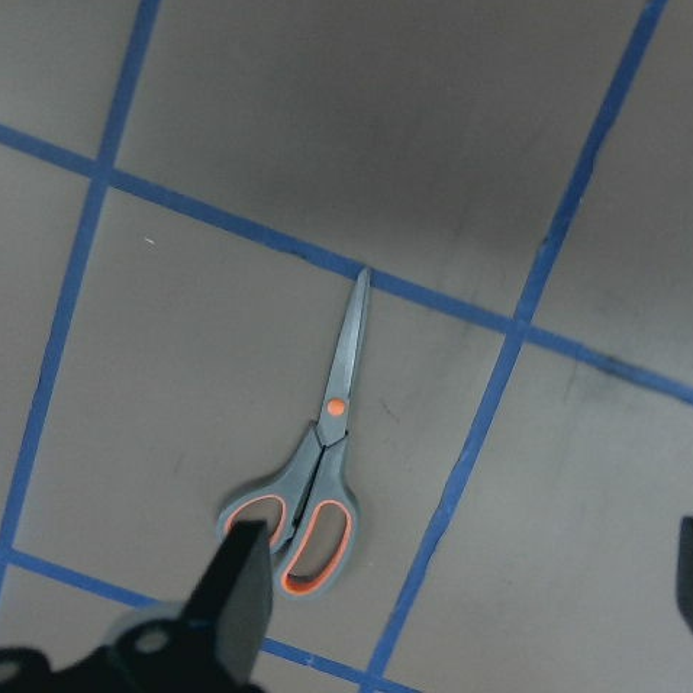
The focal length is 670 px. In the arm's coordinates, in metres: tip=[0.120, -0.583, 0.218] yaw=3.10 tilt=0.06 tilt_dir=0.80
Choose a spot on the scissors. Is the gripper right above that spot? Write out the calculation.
Scissors: at (305, 490)
Spot straight below the gripper: (455, 386)
Offset right in the picture ≈ -0.089 m
Offset up in the picture ≈ -0.060 m
Picture right, in the arm's axes = (cos(yaw), sin(yaw)) = (cos(3.10), sin(3.10)) = (-0.999, 0.042)
Picture up, in the arm's axes = (-sin(yaw), cos(yaw)) = (-0.042, -0.999)
Move = offset right × picture right + offset up × picture up = -0.089 × (-0.999, 0.042) + (-0.060) × (-0.042, -0.999) = (0.091, 0.056) m
Target = tip + move = (0.120, -0.583) + (0.091, 0.056) = (0.211, -0.527) m
Length of the move = √(0.091² + 0.056²) = 0.107 m
Lined up (within 0.02 m)? 0.107 ≥ 0.02, so no
